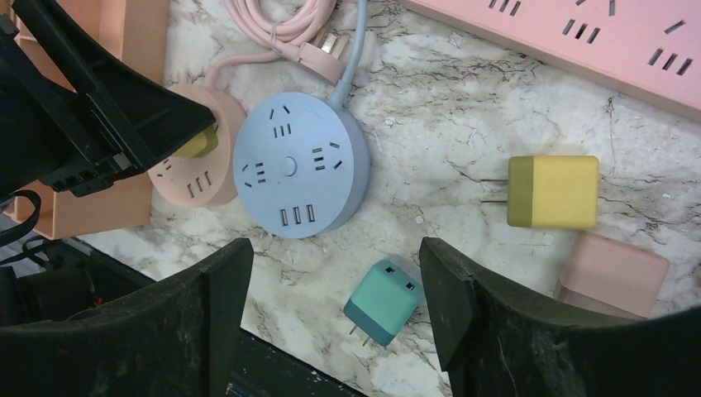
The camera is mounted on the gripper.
Prompt: If every pixel's y is replaced by the image height minus y, which side of the pink adapter does the teal plug @ (383, 302) land on, left or right?
Response: Left

Prompt: Would it be wrong to call the teal plug @ (383, 302) the smaller one compared with the round blue power strip @ (300, 165)?
Response: No

Prompt: Turned a quarter turn clockwise, would the long pink strip @ (579, 34) sit above the teal plug @ (383, 302) in the picture?
Response: No

Prompt: Cropping away the upper part of the picture bit by bit, which of the round blue power strip @ (300, 165) or the teal plug @ (383, 302) is the last to remain?
Response: The teal plug

Prompt: To swap the round blue power strip @ (300, 165) and the pink adapter, which way should someone at the camera slide the round blue power strip @ (300, 165), right or left?
Response: Right

Prompt: After a vertical flip (top swapped with bottom), which half of the image would the long pink strip @ (579, 34) be in, right or left?
Response: Right

